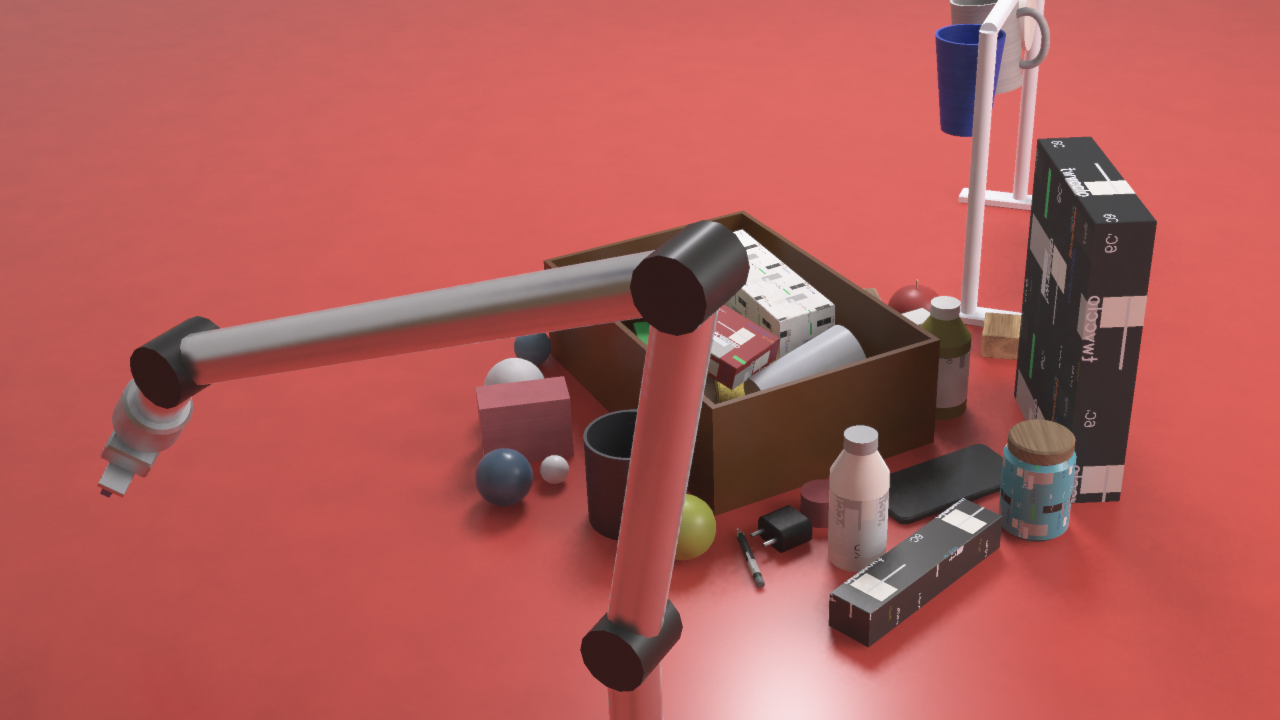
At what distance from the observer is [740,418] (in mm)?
1453

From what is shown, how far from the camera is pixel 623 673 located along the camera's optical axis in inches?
43.26

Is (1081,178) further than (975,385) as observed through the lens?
No

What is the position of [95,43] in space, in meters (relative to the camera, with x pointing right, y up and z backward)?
(-1.035, 0.602, -2.939)

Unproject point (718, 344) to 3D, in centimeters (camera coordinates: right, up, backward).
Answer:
(7.9, 1.6, -155.4)

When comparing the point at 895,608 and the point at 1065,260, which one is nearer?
the point at 895,608

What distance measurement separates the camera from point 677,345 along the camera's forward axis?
954 mm

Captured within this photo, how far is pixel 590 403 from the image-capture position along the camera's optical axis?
1686 millimetres

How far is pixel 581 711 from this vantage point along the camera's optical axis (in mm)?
1255

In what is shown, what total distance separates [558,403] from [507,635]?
0.964 feet

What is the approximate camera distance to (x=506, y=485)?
1484 mm

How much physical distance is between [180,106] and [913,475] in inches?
62.74

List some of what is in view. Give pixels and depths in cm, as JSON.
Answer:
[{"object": "bottle", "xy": [950, 356], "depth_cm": 159.1}, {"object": "ball", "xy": [533, 348], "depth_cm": 173.9}]

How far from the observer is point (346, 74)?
8.914ft

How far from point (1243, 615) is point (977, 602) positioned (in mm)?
224

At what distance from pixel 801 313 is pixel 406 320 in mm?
643

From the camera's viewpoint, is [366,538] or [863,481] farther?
[366,538]

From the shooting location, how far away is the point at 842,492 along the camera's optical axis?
1369mm
